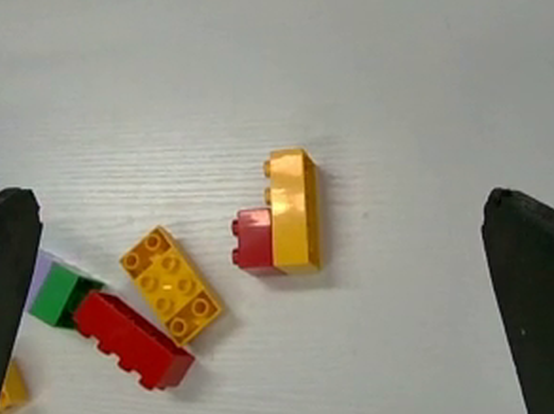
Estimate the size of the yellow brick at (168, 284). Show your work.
Real size ~ 6.2 cm
Edges: (138, 242), (202, 329)
Apparent size = sqrt((202 - 138)**2 + (329 - 242)**2) = 108 px
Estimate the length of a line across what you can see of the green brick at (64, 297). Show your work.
Real size ~ 3.0 cm
Edges: (51, 323), (77, 275)
Apparent size = sqrt((77 - 51)**2 + (323 - 275)**2) = 55 px
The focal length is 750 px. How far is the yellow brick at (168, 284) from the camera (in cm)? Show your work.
Distance = focal length * real size / apparent size = 750 * 6.2 / 108 = 43.1 cm
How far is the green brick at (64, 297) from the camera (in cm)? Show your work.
Distance = focal length * real size / apparent size = 750 * 3.0 / 55 = 40.9 cm
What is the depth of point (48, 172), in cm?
48.2
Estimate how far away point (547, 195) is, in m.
0.391
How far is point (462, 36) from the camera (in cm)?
43.5
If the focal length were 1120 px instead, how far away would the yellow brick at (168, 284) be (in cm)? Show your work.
Distance = focal length * real size / apparent size = 1120 * 6.2 / 108 = 64.3 cm
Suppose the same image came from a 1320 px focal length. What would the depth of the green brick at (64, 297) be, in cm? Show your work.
Distance = focal length * real size / apparent size = 1320 * 3.0 / 55 = 72.0 cm
